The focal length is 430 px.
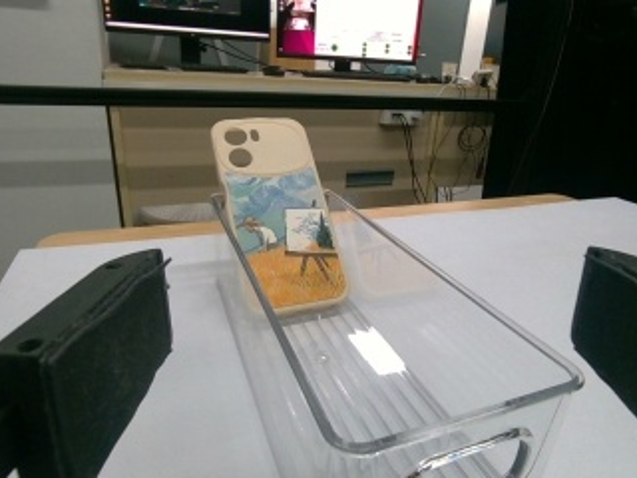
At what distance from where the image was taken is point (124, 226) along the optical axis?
4.640ft

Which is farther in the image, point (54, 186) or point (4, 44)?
point (54, 186)

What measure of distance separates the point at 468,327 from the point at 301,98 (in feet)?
3.45

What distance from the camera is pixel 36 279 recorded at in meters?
0.34

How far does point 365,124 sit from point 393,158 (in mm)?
194

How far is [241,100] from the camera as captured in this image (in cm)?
111.9

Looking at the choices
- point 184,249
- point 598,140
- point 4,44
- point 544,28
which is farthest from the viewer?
point 598,140

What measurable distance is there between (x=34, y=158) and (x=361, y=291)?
4.224 ft

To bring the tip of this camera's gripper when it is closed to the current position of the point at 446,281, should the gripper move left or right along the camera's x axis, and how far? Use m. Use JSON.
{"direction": "right", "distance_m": 0.055}

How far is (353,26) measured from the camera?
178.9 centimetres

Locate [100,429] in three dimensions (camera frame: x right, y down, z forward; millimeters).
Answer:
(-34, 30, 68)

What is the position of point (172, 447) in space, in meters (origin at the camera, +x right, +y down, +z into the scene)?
(-0.070, 0.100, 0.207)

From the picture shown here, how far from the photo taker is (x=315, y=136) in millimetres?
1569

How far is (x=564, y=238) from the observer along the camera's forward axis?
493mm

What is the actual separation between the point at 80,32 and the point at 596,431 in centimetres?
140.3

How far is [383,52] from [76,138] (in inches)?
49.93

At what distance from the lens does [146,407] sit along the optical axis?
229 millimetres

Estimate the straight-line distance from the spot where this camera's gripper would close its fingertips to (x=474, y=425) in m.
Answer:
0.07

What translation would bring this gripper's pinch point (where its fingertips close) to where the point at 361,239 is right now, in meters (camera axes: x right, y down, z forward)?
(0.019, -0.006, 0.195)

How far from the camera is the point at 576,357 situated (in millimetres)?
285

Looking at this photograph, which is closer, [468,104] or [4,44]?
[4,44]

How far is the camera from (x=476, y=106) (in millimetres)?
1393

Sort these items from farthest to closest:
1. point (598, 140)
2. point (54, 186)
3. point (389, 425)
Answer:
point (598, 140) > point (54, 186) > point (389, 425)

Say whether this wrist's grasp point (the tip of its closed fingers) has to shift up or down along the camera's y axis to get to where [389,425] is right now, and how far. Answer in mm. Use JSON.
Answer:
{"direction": "down", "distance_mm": 89}

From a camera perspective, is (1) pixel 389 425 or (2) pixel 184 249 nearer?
(1) pixel 389 425

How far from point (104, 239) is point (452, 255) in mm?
365

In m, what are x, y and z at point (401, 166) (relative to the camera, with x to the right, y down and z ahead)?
(0.336, -0.296, 1.755)
